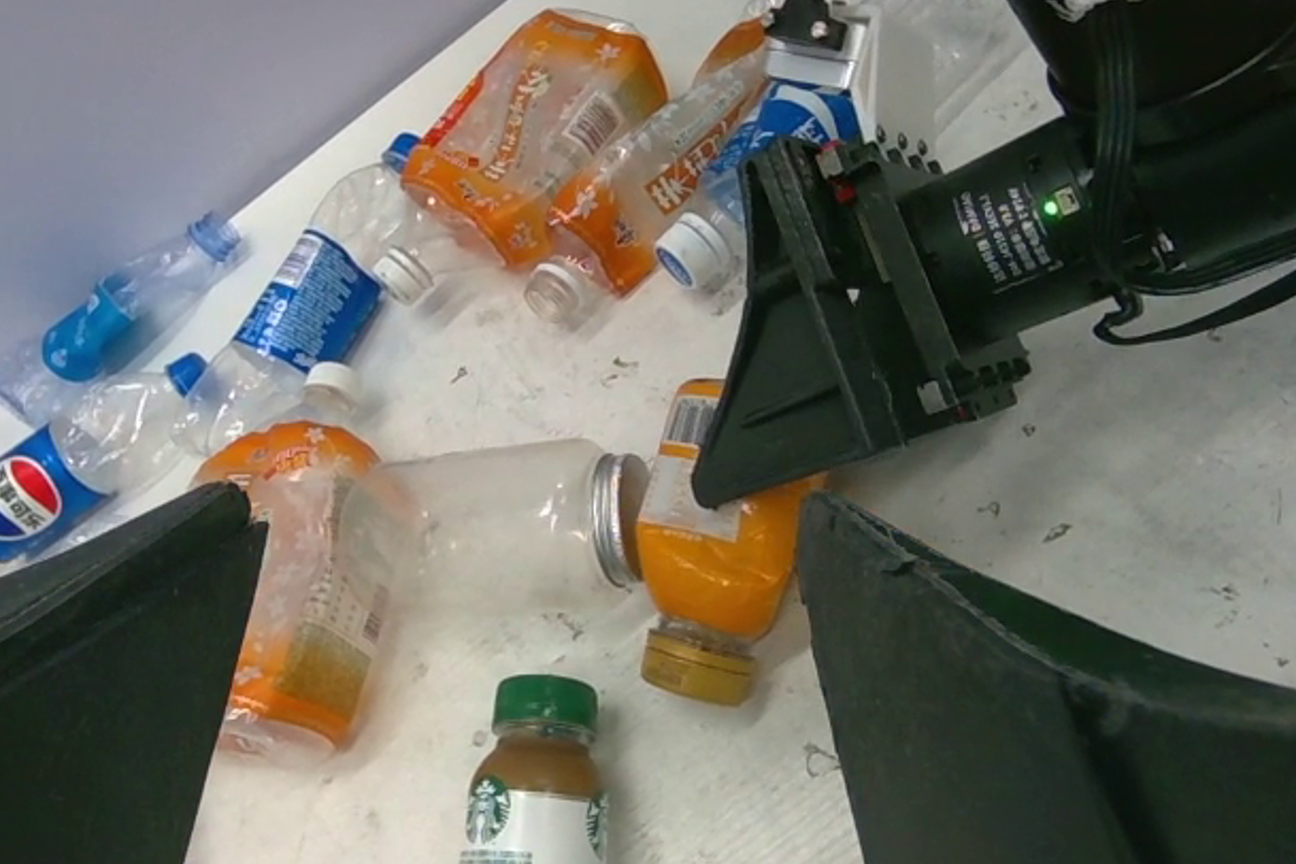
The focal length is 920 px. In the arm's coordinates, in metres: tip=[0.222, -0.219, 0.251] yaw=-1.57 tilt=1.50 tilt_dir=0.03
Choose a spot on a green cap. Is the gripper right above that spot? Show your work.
Green cap: at (535, 696)
Spot straight below the gripper: (793, 803)
Offset right in the picture ≈ -0.083 m
Offset up in the picture ≈ 0.034 m
Picture right, in the arm's axes = (cos(yaw), sin(yaw)) = (cos(-1.57), sin(-1.57)) = (0.001, -1.000)
Picture up, in the arm's axes = (-sin(yaw), cos(yaw)) = (1.000, 0.001)
Move = offset right × picture right + offset up × picture up = -0.083 × (0.001, -1.000) + 0.034 × (1.000, 0.001) = (0.034, 0.083) m
New position = tip + move = (0.222, -0.219) + (0.034, 0.083) = (0.256, -0.136) m
Distance to move = √(0.034² + 0.083²) = 0.090 m
Lined up (within 0.02 m)? 0.090 ≥ 0.02, so no
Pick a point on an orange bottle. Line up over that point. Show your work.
Orange bottle: at (567, 86)
Spot straight below the gripper: (793, 803)
Offset right in the picture ≈ -0.060 m
Offset up in the picture ≈ 0.354 m
Picture right, in the arm's axes = (cos(yaw), sin(yaw)) = (cos(-1.57), sin(-1.57)) = (0.001, -1.000)
Picture up, in the arm's axes = (-sin(yaw), cos(yaw)) = (1.000, 0.001)
Move = offset right × picture right + offset up × picture up = -0.060 × (0.001, -1.000) + 0.354 × (1.000, 0.001) = (0.354, 0.060) m
New position = tip + move = (0.222, -0.219) + (0.354, 0.060) = (0.576, -0.159) m
Distance to move = √(0.354² + 0.060²) = 0.359 m
Lined up before moving (within 0.02 m)? 0.359 ≥ 0.02, so no
